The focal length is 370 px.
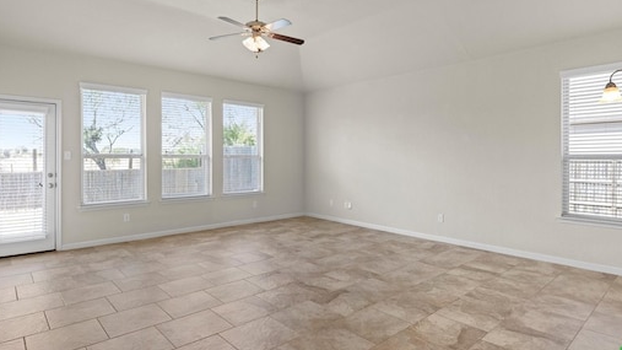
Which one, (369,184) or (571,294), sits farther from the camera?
(369,184)

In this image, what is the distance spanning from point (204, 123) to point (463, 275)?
4.97m

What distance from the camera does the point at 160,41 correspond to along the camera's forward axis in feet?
17.7

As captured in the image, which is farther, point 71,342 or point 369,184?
point 369,184

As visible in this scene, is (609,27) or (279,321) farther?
(609,27)

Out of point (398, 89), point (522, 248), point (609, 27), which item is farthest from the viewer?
point (398, 89)

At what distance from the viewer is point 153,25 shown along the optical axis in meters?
5.03

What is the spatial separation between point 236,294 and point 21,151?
3.75m

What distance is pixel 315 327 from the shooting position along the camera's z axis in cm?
297

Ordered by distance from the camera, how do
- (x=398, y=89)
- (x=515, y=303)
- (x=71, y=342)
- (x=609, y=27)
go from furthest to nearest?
(x=398, y=89)
(x=609, y=27)
(x=515, y=303)
(x=71, y=342)

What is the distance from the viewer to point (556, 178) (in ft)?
15.2

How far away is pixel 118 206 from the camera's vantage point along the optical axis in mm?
5835

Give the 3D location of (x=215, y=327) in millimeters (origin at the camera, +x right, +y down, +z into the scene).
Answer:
(-750, 1192, 2982)

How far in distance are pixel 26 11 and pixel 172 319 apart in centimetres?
399

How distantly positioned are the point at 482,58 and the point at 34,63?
6.27 metres

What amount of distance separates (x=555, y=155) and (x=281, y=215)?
201 inches

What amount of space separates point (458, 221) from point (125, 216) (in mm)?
5182

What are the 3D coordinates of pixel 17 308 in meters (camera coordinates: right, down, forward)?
(-2.57, 1.17, 3.36)

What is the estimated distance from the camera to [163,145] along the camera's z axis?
248 inches

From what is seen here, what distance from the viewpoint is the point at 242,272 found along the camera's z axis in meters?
4.36

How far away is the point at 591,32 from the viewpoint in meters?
4.24

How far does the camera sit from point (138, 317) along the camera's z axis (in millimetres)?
3168

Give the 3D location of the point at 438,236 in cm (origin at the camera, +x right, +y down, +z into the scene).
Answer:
(204, 97, 589)
